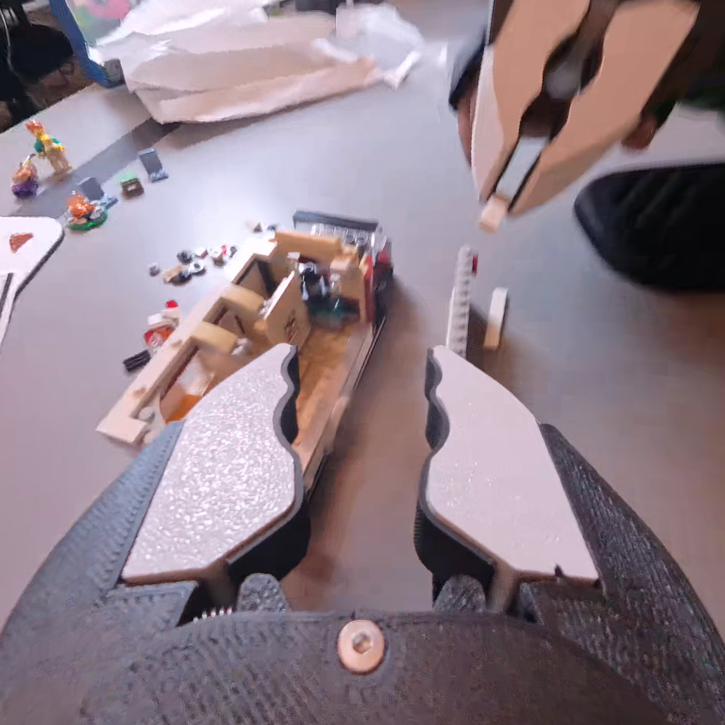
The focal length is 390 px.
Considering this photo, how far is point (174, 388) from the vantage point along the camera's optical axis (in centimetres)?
16.2

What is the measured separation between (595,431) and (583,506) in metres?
0.150

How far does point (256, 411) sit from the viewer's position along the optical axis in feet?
0.314

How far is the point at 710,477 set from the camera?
0.598 feet

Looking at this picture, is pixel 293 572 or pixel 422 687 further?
pixel 293 572

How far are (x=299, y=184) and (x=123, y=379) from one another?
8.85 inches

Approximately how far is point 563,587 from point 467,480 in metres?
0.023

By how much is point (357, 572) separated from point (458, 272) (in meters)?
0.164

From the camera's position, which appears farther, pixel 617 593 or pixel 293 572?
pixel 293 572

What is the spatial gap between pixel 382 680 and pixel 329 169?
0.391 m

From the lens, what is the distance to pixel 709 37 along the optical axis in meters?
0.149

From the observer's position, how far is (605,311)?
0.248m

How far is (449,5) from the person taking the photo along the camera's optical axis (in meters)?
0.786

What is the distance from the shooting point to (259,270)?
20.6 centimetres

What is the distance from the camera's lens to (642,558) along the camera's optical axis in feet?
0.207

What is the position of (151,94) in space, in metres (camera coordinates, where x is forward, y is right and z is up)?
(0.471, -0.246, 0.312)

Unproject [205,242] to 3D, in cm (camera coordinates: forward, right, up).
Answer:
(31.4, -12.4, 9.5)

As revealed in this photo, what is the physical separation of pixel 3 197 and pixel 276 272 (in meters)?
0.340

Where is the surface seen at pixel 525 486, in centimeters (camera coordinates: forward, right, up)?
(7.6, 3.2, -2.4)

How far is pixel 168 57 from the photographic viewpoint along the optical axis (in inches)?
16.56
